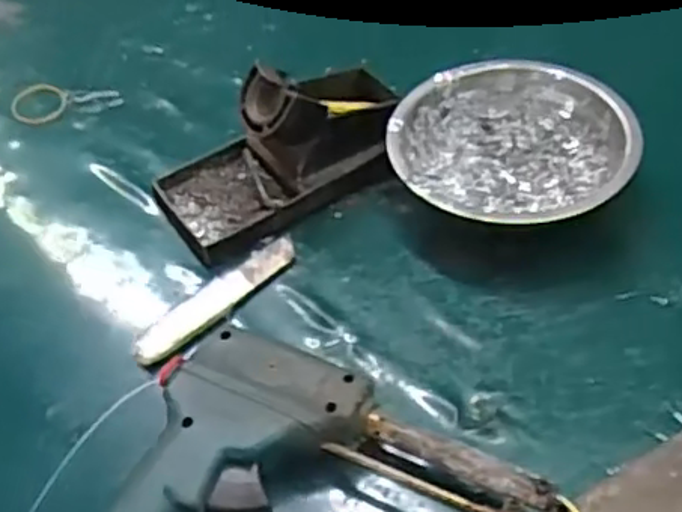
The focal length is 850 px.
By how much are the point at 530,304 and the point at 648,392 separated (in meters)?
0.070

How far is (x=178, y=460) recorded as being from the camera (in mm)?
351

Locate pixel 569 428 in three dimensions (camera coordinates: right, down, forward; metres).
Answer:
(0.101, 0.076, 0.380)

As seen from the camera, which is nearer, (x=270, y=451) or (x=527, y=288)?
(x=270, y=451)

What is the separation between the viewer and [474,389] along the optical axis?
39.5 centimetres

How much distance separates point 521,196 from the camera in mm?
466

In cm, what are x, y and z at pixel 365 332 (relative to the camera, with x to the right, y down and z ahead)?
(1.2, 3.7, 42.1)

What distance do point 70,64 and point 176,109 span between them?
10.3 centimetres

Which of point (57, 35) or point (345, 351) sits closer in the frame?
point (345, 351)

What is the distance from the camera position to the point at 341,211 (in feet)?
1.571

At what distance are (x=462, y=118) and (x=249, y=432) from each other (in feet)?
0.790

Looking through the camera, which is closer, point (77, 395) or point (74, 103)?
point (77, 395)

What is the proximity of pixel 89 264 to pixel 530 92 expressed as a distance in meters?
0.271

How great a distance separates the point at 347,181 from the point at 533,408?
0.171m

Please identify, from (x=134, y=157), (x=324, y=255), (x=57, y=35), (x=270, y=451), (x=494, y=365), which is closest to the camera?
(x=270, y=451)

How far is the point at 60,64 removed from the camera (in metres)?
0.595

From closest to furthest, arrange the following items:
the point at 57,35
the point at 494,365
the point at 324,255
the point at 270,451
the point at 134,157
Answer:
the point at 270,451, the point at 494,365, the point at 324,255, the point at 134,157, the point at 57,35

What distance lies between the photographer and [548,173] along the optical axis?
1.577 ft

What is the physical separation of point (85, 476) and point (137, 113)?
26.1cm

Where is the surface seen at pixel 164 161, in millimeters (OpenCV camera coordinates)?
(-107, -57, 513)

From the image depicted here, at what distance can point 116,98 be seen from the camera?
0.567 m

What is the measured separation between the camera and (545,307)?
0.427 metres

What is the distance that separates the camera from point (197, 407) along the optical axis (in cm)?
36.7
